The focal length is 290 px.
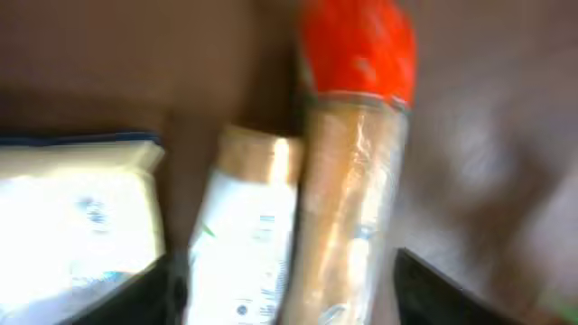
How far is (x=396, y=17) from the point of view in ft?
0.471

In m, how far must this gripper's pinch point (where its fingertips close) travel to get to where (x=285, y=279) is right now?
0.074

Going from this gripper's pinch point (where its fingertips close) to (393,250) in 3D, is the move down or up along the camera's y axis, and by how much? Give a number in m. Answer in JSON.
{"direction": "down", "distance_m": 0.034}

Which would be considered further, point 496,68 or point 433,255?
point 433,255

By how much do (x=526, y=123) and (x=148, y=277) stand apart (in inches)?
10.74

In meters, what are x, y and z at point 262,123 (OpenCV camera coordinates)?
(-0.018, -0.026, 0.190)

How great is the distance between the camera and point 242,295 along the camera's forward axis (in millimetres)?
162

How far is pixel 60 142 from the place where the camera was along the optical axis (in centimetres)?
16.5

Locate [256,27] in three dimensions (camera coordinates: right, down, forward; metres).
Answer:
(-0.020, -0.082, 0.177)

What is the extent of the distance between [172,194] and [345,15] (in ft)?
0.479

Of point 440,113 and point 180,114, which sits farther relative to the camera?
point 440,113

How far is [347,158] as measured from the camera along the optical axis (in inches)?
5.71

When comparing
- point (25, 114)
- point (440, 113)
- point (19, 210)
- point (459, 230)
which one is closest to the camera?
point (19, 210)

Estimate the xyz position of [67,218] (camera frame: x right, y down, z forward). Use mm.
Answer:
(-107, 26, 139)

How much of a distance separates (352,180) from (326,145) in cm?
2.2

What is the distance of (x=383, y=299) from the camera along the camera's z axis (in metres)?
0.236

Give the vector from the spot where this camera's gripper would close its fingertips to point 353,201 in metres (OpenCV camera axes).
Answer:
(0.033, -0.014, 0.054)

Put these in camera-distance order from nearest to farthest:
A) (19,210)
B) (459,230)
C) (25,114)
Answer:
(19,210)
(25,114)
(459,230)

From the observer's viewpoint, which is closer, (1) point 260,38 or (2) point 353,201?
(2) point 353,201

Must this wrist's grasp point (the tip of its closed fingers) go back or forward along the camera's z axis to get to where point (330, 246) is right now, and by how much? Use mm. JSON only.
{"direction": "forward", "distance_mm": 56}

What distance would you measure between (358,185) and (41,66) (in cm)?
18.6

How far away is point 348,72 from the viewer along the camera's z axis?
14.0 centimetres

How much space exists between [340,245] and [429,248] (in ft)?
0.401

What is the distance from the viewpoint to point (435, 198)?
0.224 m

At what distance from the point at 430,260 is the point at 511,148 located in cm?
10.9

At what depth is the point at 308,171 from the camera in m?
0.153

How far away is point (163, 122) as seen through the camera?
7.08 inches
